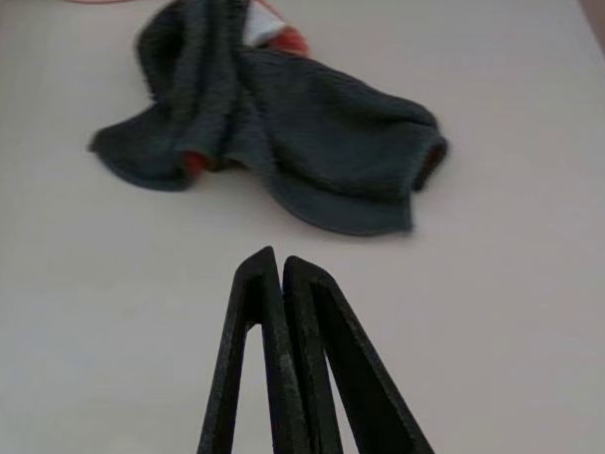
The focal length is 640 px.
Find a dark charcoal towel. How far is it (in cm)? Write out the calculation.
Position in the image: (337, 141)
Edges: (139, 61), (415, 190)
Size in the image = √((415 − 139)² + (190 − 61)²) = 305 px
True size ≈ 16.2 cm
Distance from the camera = focal length × true size / size in the image = 640 × 16.2 / 305 = 34.0 cm
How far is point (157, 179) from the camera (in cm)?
33.6
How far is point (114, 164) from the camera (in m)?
0.340
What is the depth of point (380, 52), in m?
0.386
